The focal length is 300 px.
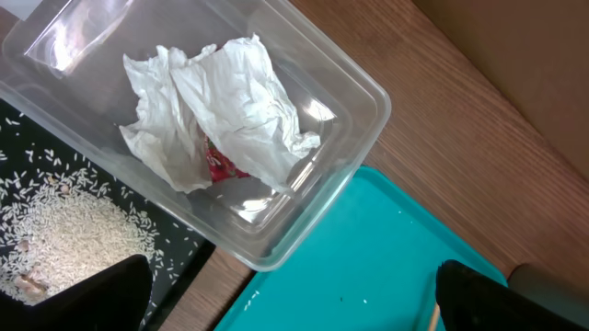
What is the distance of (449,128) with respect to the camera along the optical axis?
0.385 m

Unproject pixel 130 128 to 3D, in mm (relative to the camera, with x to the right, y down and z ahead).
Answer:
(-159, -37, 283)

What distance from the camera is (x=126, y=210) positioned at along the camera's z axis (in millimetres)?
310

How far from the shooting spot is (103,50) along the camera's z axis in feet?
0.993

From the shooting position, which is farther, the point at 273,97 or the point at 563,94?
the point at 563,94

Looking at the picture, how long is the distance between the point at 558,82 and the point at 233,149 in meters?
0.360

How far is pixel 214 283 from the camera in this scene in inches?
13.14

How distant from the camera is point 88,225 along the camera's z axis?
0.993ft

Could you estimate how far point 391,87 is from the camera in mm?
368

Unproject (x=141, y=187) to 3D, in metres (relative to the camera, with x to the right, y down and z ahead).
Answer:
(-0.132, 0.017, 0.253)

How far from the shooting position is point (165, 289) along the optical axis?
0.321 metres

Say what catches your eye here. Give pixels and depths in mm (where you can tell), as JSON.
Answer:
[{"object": "clear tub", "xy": [359, 92]}, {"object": "napkin", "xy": [231, 110], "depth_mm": 296}]

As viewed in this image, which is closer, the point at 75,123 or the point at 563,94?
the point at 75,123

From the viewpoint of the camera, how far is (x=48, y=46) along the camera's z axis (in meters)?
0.289

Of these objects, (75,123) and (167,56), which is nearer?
(167,56)

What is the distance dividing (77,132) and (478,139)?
18.30 inches

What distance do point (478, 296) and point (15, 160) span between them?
0.390 meters

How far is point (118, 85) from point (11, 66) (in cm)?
8.9
